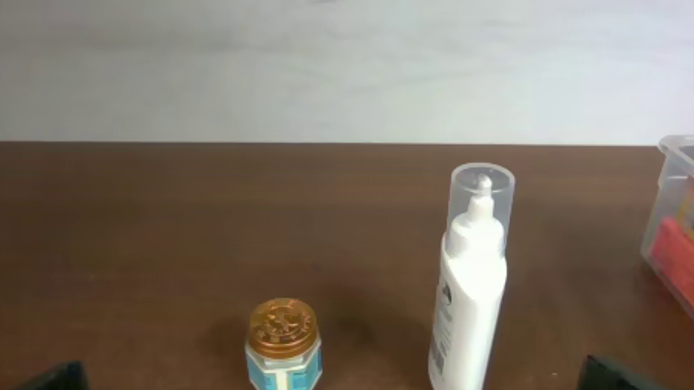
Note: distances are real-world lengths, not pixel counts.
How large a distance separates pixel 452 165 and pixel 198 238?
29.7cm

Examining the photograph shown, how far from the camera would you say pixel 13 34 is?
1.914 feet

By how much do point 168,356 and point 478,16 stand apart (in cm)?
46.8

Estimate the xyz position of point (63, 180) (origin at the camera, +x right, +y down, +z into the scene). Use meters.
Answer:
(-0.315, -0.016, 0.546)

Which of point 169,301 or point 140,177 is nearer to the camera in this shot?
point 169,301

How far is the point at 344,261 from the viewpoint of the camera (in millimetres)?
415

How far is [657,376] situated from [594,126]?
38.4 centimetres

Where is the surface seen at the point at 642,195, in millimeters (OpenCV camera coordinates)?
(303, 1, 514)

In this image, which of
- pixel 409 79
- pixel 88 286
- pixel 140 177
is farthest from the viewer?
pixel 409 79

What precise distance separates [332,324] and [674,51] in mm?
511

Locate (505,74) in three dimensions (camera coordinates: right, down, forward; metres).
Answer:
(0.186, -0.141, 0.590)

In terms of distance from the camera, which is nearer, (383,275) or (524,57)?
(383,275)

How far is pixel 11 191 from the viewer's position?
1.722ft

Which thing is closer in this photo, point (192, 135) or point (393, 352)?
point (393, 352)

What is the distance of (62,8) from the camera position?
56.7 centimetres

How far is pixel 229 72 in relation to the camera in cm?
59.8

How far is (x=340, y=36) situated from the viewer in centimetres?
57.3

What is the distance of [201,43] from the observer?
22.95 inches

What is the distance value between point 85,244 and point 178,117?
0.239m

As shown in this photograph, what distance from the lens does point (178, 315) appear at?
355mm

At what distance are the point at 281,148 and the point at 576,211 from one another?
13.44 inches

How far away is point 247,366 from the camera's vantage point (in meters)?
0.289

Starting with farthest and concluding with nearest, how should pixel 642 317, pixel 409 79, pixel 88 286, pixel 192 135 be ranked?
pixel 192 135
pixel 409 79
pixel 88 286
pixel 642 317
